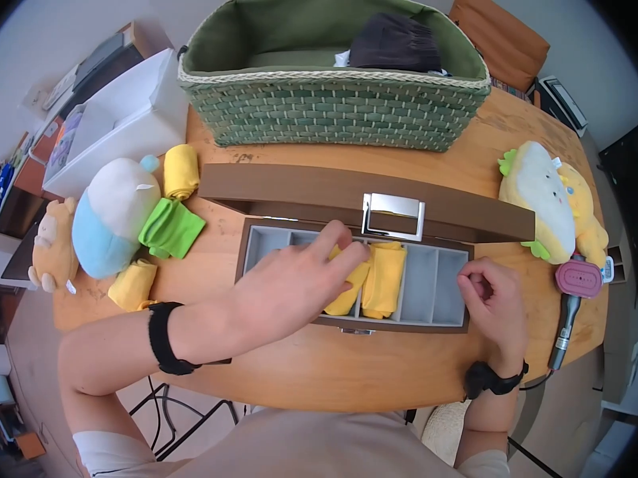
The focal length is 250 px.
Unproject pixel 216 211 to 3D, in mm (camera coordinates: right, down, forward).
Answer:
(-158, -44, 356)

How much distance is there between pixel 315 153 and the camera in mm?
367

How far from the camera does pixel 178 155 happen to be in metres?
0.337

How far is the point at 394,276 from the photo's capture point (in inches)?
10.86

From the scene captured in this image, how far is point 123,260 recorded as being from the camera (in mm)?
285

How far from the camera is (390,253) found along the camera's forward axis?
0.900 ft

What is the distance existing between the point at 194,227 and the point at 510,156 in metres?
0.551

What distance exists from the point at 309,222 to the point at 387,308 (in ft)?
0.467

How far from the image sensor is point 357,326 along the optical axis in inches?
11.04

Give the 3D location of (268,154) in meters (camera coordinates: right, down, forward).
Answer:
(-0.080, -0.138, 0.374)

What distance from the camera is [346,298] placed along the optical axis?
11.10 inches

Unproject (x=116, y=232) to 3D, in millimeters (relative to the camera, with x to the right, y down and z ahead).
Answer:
(-293, -14, 266)

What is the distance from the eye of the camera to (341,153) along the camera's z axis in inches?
14.24

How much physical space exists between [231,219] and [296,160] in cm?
13.6

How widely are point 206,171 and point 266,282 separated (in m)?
0.110

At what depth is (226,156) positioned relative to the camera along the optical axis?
1.227 ft
